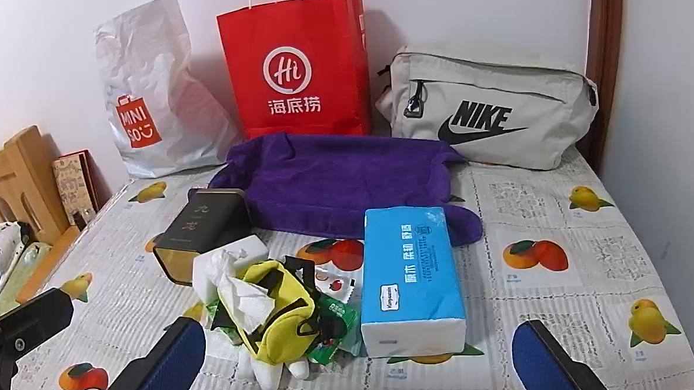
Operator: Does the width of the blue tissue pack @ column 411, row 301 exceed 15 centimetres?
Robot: no
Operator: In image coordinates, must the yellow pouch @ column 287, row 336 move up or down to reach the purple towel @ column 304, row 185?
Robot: up
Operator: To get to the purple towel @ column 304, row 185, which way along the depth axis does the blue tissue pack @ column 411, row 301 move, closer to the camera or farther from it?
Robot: farther
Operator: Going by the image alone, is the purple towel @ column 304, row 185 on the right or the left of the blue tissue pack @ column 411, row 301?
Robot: left
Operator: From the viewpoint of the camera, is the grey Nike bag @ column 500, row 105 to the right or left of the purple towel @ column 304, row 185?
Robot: right
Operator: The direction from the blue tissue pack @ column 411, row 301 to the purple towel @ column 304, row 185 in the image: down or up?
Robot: up
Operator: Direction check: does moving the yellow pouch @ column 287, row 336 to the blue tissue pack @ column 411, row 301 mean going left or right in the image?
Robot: right
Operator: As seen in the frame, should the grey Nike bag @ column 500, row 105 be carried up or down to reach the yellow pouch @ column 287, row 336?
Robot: down
